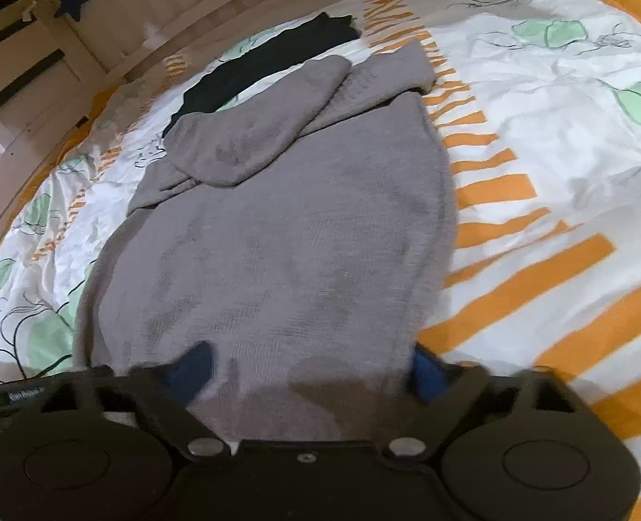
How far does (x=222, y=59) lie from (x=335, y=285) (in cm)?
101.2

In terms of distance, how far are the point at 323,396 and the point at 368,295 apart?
5.7 cm

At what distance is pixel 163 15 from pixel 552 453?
1.665 meters

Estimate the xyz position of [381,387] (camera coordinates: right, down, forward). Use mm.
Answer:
(27, 56, 143)

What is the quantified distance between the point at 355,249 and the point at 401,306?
53mm

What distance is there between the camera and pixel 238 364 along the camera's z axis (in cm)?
18.6

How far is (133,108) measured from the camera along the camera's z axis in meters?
1.032

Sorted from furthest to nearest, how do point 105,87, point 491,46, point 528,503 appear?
point 105,87 > point 491,46 > point 528,503

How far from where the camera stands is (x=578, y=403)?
2.48 inches

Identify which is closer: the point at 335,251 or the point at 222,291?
the point at 335,251

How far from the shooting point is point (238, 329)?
8.18 inches

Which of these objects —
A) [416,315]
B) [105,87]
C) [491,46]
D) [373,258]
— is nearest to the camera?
[416,315]

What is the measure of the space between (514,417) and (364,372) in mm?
97

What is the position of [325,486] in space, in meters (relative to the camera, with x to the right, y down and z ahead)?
(0.001, 0.037, 0.047)

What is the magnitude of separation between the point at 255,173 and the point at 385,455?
1.042ft

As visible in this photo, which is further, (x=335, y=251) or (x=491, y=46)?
(x=491, y=46)

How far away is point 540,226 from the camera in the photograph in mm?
155

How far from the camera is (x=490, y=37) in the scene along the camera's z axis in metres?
0.326

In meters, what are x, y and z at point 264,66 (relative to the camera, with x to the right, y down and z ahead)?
(-0.108, -0.388, 0.598)

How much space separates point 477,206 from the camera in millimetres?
191

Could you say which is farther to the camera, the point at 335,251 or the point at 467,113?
the point at 467,113

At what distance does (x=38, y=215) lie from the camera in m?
0.730

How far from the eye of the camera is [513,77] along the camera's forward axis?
252 mm
